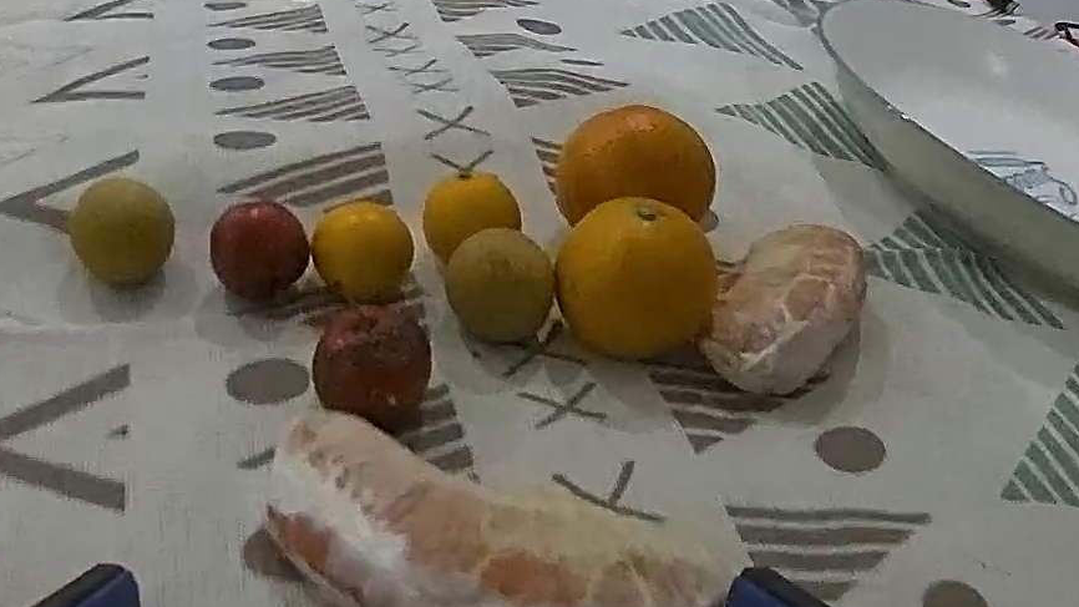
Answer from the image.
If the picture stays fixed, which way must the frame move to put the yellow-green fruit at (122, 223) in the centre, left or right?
left
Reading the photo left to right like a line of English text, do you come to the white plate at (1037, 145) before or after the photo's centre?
after
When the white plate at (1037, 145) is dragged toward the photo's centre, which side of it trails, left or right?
right
